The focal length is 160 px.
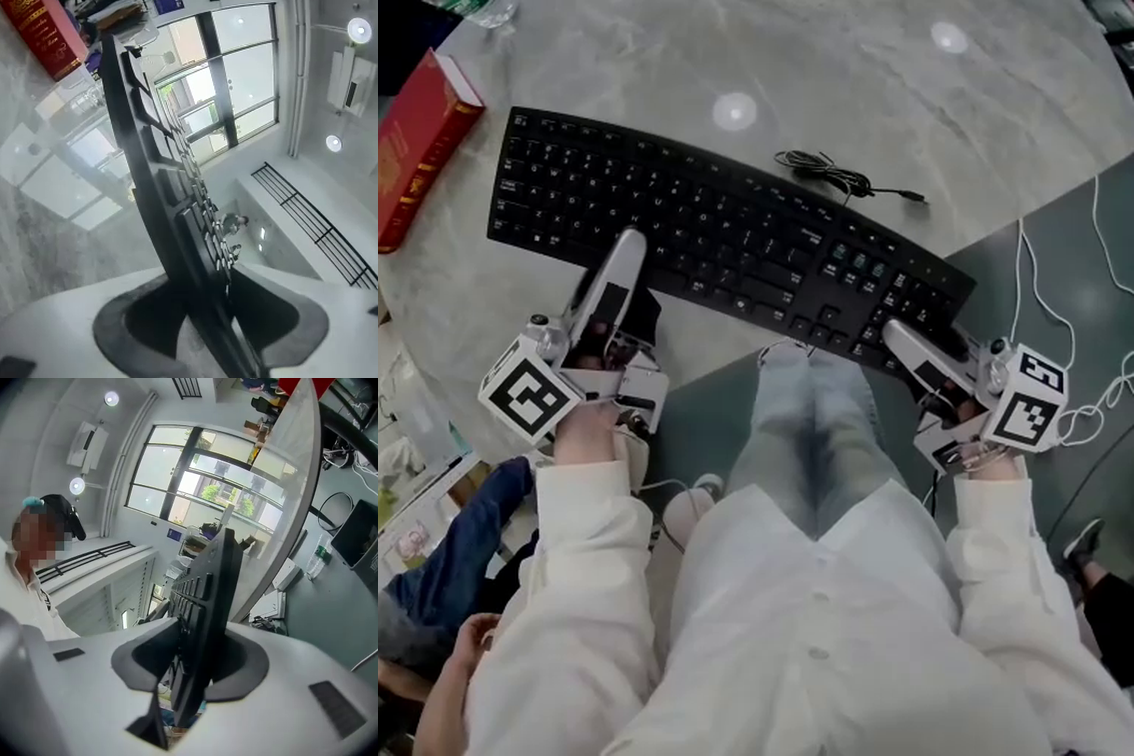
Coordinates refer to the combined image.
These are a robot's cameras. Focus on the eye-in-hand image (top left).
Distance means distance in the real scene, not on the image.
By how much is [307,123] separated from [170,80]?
3774 mm

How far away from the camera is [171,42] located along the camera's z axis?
2268 millimetres

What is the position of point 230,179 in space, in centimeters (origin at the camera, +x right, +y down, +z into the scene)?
(116.3, -27.5, 453.0)

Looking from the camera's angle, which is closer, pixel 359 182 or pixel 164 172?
pixel 164 172

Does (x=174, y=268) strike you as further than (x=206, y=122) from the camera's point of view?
No

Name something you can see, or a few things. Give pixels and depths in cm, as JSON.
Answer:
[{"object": "keyboard", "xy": [173, 230], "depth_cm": 6.7}]

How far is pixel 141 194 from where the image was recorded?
0.067 metres

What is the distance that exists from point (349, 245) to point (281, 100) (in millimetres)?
4064

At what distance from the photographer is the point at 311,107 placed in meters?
3.249

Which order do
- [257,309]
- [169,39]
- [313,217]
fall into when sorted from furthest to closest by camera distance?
1. [313,217]
2. [169,39]
3. [257,309]

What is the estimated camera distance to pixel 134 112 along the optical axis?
0.225ft

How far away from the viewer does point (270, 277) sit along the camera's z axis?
0.072m

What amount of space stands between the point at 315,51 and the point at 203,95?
274.3 cm

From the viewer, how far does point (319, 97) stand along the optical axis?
9.485 ft

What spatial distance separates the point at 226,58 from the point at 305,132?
3057mm

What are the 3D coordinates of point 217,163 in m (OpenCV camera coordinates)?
(0.734, -0.659, 4.051)

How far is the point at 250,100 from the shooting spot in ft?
11.596

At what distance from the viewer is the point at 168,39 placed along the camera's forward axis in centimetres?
221.6
